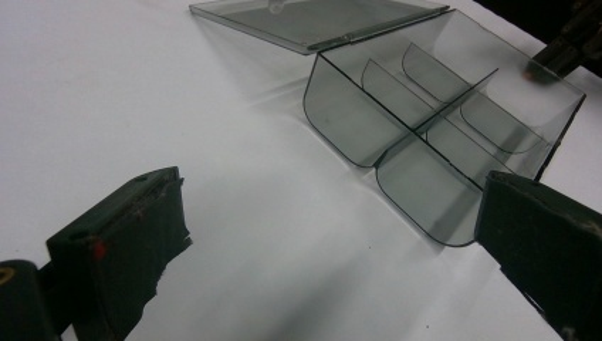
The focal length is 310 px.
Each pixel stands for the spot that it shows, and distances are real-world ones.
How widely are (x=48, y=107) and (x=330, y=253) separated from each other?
0.513 feet

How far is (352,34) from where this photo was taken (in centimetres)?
18.6

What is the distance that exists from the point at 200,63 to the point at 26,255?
0.140m

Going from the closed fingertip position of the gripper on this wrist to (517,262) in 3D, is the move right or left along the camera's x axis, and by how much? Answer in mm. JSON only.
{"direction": "right", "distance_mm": 44}

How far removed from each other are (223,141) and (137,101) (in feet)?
0.174

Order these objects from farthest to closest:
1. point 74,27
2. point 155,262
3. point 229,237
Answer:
point 74,27 → point 229,237 → point 155,262

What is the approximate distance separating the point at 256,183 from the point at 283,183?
14mm

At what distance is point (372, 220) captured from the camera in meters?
0.163

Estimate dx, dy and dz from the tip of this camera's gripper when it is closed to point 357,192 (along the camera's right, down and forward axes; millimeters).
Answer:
(22, 5, 58)

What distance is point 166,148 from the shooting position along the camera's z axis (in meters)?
0.156

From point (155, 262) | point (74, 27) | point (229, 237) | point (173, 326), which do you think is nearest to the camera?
point (155, 262)

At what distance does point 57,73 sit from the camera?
0.547ft

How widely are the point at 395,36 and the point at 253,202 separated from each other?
0.503 feet

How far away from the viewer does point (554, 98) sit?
0.242 metres

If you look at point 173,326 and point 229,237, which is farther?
point 229,237

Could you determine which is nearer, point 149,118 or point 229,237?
point 229,237

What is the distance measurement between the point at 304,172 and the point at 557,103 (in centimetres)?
22.0

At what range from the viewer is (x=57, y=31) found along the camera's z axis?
0.185 meters

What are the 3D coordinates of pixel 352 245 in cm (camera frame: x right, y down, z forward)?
(2.5, 3.6, 15.1)

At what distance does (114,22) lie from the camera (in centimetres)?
20.4

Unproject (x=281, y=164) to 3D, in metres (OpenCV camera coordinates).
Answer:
(-0.011, -0.004, 0.170)

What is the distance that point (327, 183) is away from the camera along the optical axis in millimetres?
170

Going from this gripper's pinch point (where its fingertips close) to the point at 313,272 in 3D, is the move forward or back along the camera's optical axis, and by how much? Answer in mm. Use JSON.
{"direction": "forward", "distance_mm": 24}

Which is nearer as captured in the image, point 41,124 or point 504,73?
point 41,124

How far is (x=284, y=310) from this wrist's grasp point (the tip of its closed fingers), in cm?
5.3

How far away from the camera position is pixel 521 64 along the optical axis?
0.247 metres

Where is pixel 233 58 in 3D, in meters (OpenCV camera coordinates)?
(-0.047, -0.078, 0.214)
